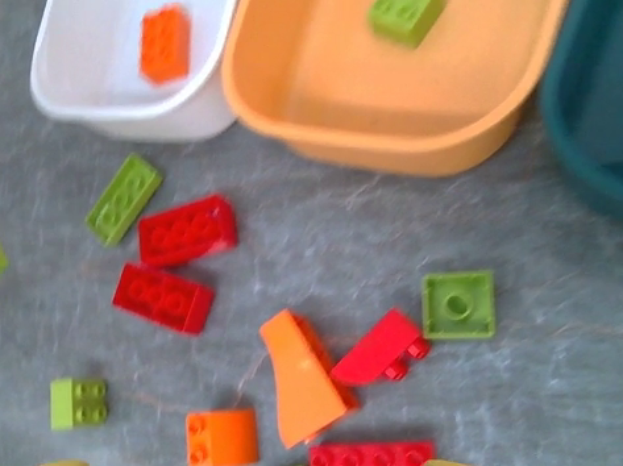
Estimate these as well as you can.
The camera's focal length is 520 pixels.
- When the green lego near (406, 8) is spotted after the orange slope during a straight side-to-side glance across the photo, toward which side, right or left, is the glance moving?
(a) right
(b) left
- a
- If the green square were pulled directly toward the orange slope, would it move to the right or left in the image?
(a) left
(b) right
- a
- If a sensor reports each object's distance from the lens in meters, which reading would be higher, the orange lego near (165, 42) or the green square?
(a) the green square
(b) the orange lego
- b
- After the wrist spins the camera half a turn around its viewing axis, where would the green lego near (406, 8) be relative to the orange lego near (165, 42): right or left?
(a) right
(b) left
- b
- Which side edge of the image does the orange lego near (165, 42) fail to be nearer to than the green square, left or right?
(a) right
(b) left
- a
